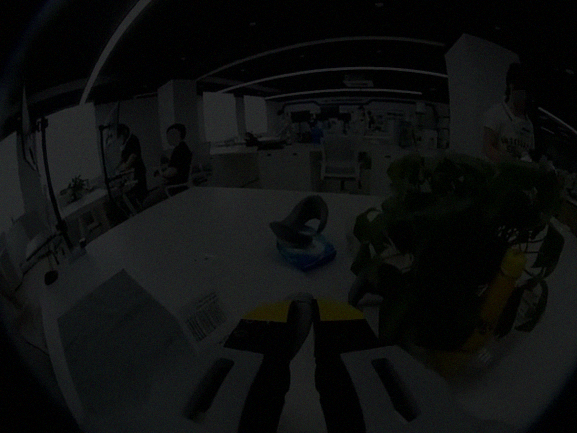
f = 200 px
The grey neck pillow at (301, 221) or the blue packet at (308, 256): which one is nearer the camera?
The blue packet.
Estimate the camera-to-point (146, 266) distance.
0.485 m.
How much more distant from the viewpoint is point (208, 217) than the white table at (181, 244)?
0.190 m.
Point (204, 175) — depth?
2.907 m.
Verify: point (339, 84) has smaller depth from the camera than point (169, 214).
No.
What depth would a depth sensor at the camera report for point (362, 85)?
4.889 m.
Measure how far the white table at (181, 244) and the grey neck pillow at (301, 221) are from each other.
0.397 m.
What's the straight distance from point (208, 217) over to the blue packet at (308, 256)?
0.503 m.
